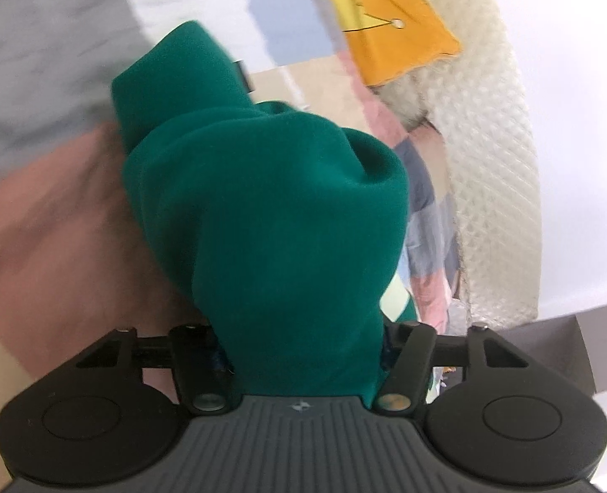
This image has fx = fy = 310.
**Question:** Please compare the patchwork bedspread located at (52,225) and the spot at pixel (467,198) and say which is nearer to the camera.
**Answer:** the patchwork bedspread located at (52,225)

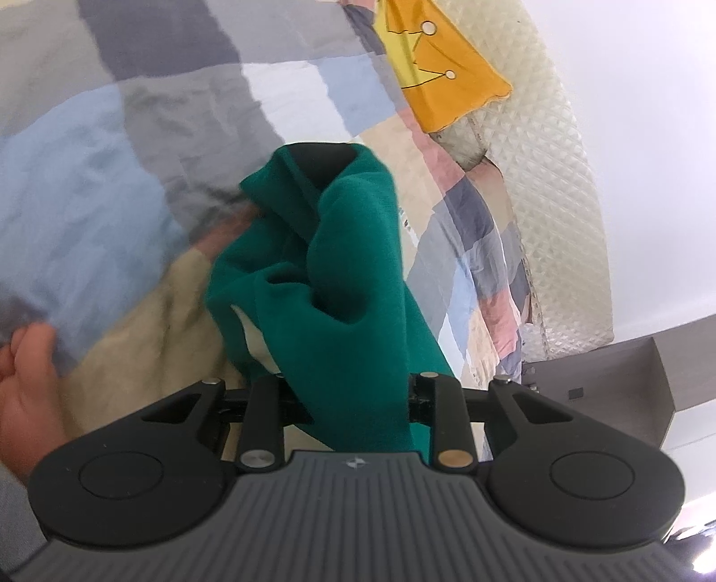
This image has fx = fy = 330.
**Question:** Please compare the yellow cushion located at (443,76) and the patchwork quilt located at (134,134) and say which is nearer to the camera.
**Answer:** the patchwork quilt

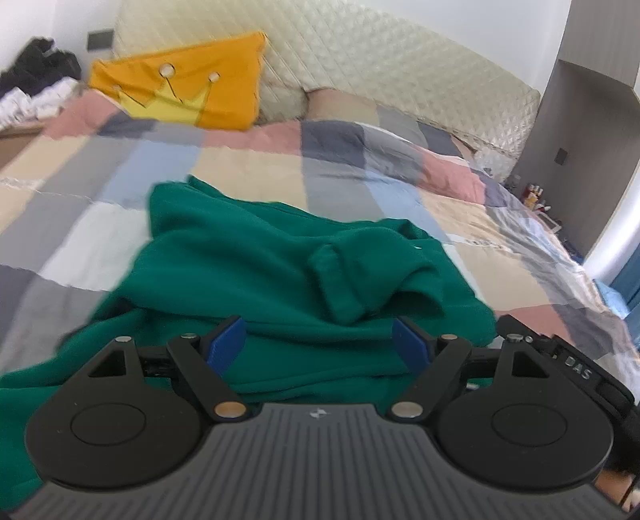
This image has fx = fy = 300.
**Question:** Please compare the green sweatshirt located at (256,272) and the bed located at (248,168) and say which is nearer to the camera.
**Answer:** the green sweatshirt

